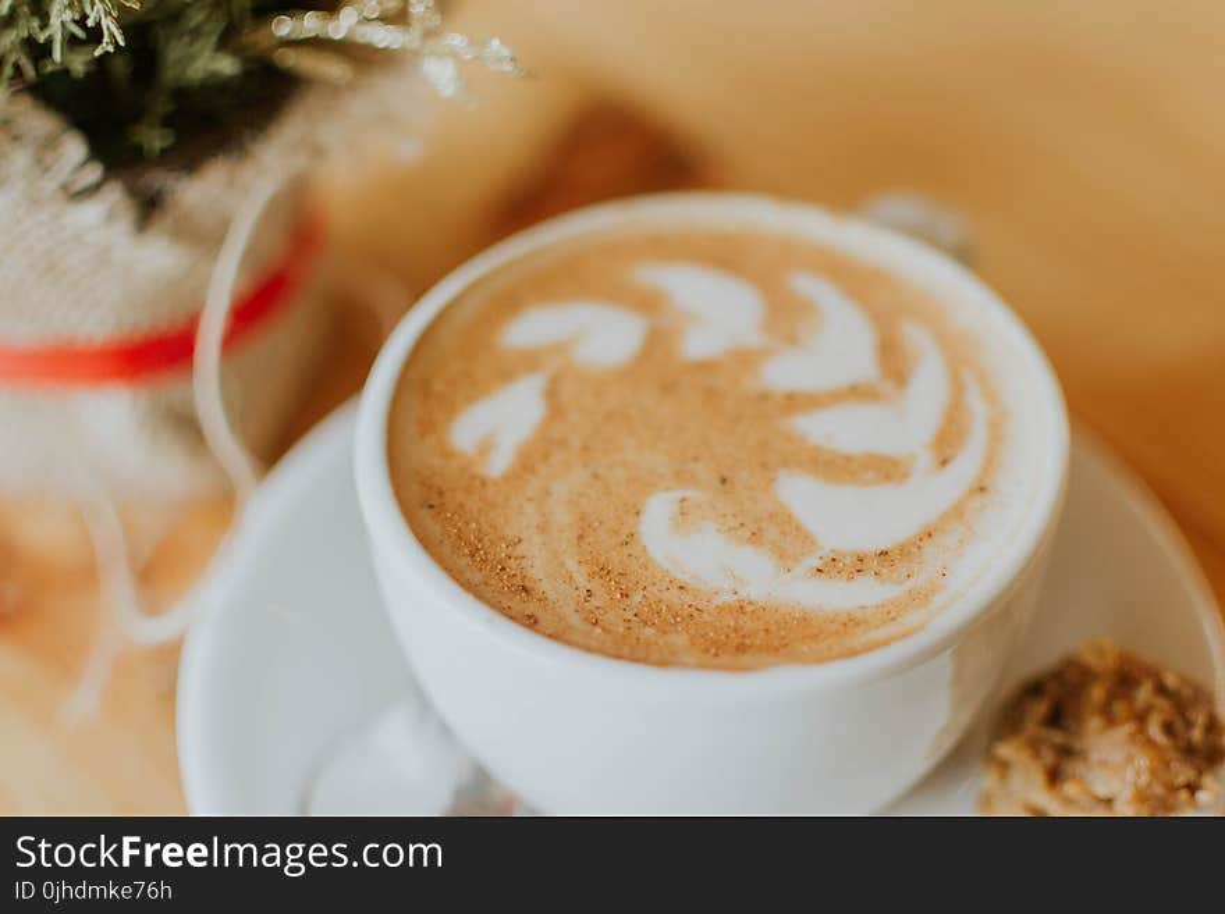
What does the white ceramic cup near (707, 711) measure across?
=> 9.2 cm
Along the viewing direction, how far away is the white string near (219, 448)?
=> 36.4 cm
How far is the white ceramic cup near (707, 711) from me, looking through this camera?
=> 28.0 cm
